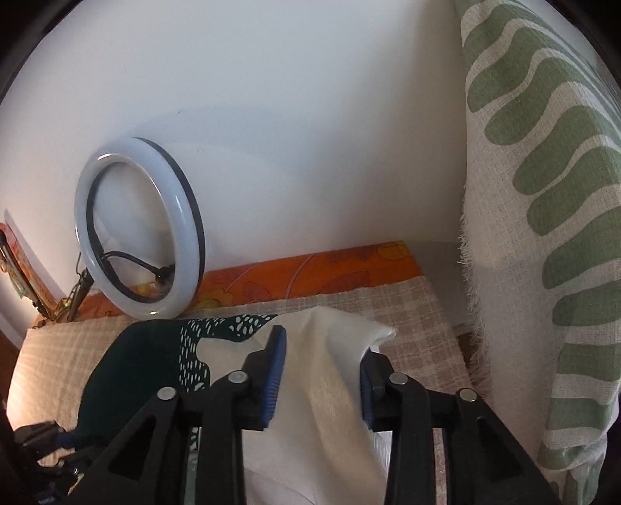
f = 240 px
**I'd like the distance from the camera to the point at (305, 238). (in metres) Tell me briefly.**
The depth of the point at (305, 238) is 0.346 m.

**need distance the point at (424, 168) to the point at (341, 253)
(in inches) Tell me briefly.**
The straight-line distance between the point at (424, 168) and the point at (341, 253) is 6.8 in.

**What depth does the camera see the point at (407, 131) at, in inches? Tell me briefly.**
The z-distance from the camera to the point at (407, 131) is 10.1 in.

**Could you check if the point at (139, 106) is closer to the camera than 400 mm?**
yes

